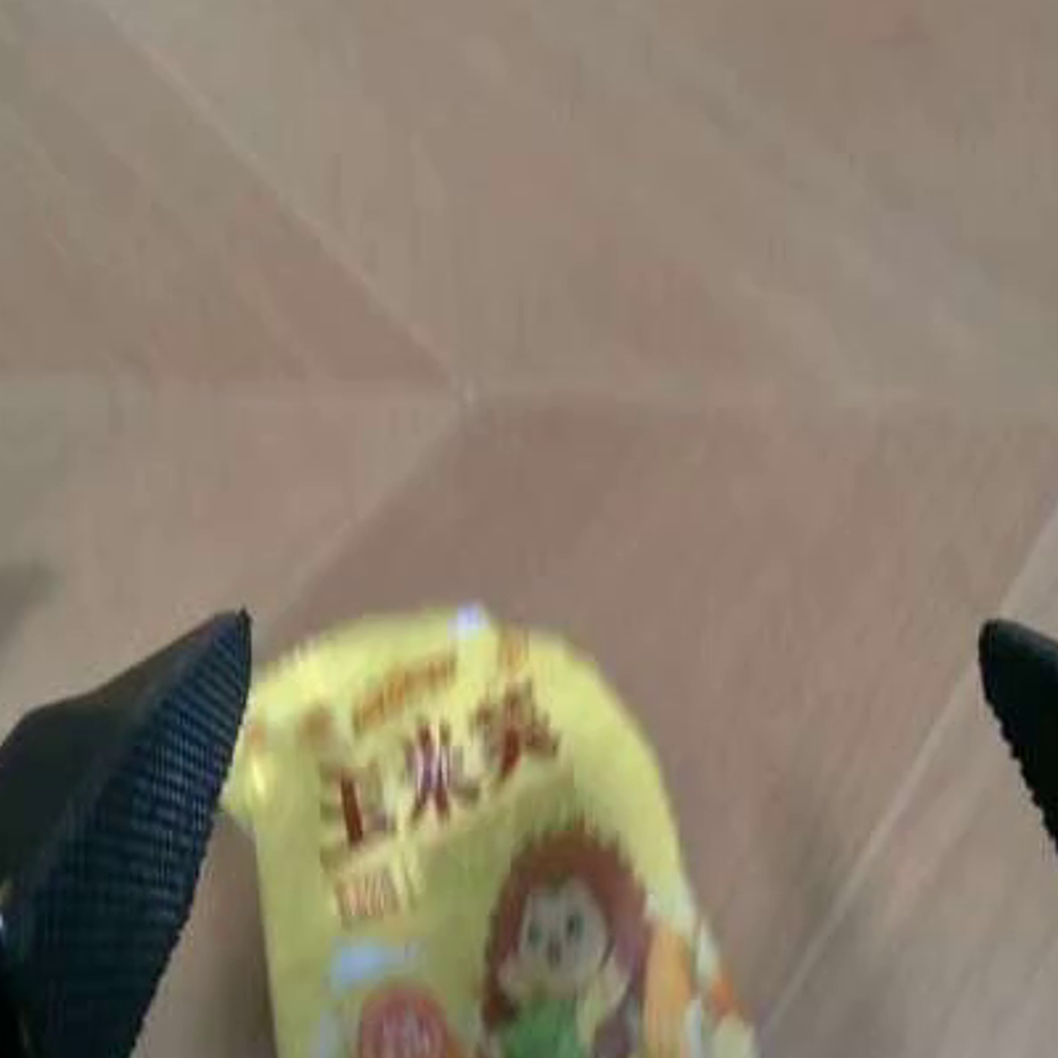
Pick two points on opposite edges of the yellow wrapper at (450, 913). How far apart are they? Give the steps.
Actual size ≈ 10.0 cm
Opposite edges: (264, 949), (685, 868)
Apparent size = sqrt((685 - 264)^2 + (949 - 868)^2) = 429 px
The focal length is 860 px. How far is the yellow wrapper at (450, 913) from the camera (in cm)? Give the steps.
Distance = focal length * actual size / apparent size = 860 * 10.0 / 429 = 20.0 cm
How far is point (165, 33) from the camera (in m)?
0.300
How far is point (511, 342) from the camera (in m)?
0.263
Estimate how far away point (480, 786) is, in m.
0.190
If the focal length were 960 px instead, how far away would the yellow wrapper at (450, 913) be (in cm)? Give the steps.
Distance = focal length * actual size / apparent size = 960 * 10.0 / 429 = 22.4 cm
